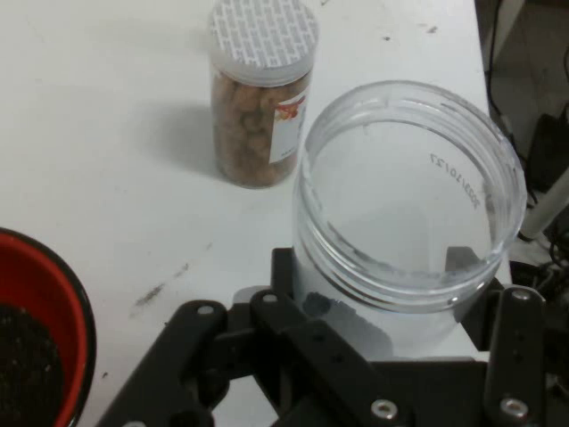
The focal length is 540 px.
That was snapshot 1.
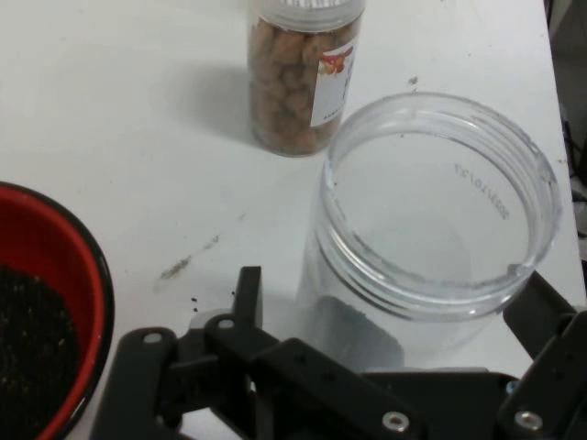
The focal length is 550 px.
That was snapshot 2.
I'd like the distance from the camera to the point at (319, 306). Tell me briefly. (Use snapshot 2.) That's 0.175 m.
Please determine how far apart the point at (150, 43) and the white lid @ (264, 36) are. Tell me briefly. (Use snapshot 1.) 0.194 m or so.
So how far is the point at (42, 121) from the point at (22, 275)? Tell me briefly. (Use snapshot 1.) That's roughly 0.155 m.
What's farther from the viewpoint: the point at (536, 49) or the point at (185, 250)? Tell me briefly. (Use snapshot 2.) The farther one is the point at (536, 49).
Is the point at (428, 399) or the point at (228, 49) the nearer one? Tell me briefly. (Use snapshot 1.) The point at (428, 399) is nearer.
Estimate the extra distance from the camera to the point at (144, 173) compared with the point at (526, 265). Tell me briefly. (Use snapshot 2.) Roughly 0.219 m.
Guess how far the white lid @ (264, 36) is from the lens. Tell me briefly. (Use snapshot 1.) It's about 0.307 m away.
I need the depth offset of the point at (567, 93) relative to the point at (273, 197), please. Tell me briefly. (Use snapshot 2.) It's 0.824 m deeper.
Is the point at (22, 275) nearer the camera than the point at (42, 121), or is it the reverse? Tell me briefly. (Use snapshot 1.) Pretty sure it's the point at (22, 275).
